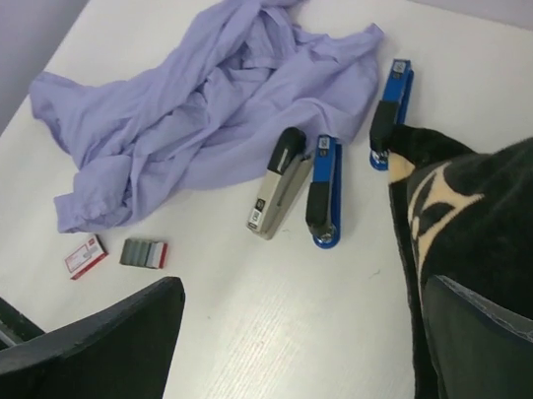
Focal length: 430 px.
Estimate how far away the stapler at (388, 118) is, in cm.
57.5
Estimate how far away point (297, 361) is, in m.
0.538
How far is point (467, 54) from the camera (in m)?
0.583
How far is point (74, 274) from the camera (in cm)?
65.3
